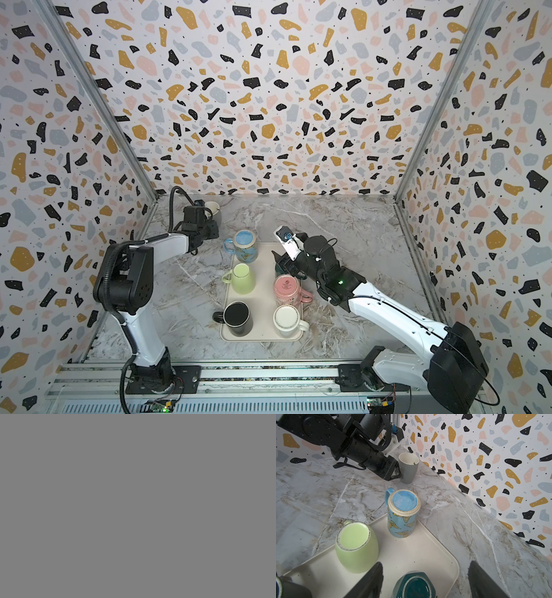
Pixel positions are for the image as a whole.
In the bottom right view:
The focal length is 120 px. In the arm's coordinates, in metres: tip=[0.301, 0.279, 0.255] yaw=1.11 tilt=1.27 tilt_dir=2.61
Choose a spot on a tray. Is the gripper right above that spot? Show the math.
Tray: at (406, 554)
Spot straight below the gripper: (407, 597)
Offset right in the image ~ -0.001 m
Offset up in the image ~ 0.106 m
Image right, in the arm's axes = (cos(yaw), sin(yaw)) = (cos(1.11), sin(1.11)) = (0.445, 0.896)
Image up, in the arm's axes = (-sin(yaw), cos(yaw)) = (-0.896, 0.445)
Move = offset right * image right + offset up * image up = -0.001 * (0.445, 0.896) + 0.106 * (-0.896, 0.445) = (-0.095, 0.046) m
New position = tip + move = (0.301, 0.279) + (-0.095, 0.046) = (0.206, 0.325) m
Length of the move = sqrt((-0.095)**2 + 0.046**2) = 0.106 m
Lined up (within 0.02 m)? 0.106 >= 0.02, so no
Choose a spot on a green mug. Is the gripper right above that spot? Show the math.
Green mug: at (355, 545)
Spot straight below the gripper: (407, 597)
Offset right in the image ~ -0.102 m
Offset up in the image ~ 0.071 m
Image right, in the arm's axes = (cos(yaw), sin(yaw)) = (cos(1.11), sin(1.11)) = (0.445, 0.896)
Image up, in the arm's axes = (-sin(yaw), cos(yaw)) = (-0.896, 0.445)
Move = offset right * image right + offset up * image up = -0.102 * (0.445, 0.896) + 0.071 * (-0.896, 0.445) = (-0.109, -0.060) m
New position = tip + move = (0.301, 0.279) + (-0.109, -0.060) = (0.192, 0.219) m
Length of the move = sqrt((-0.109)**2 + (-0.060)**2) = 0.124 m
Lined up (within 0.02 m)? 0.124 >= 0.02, so no
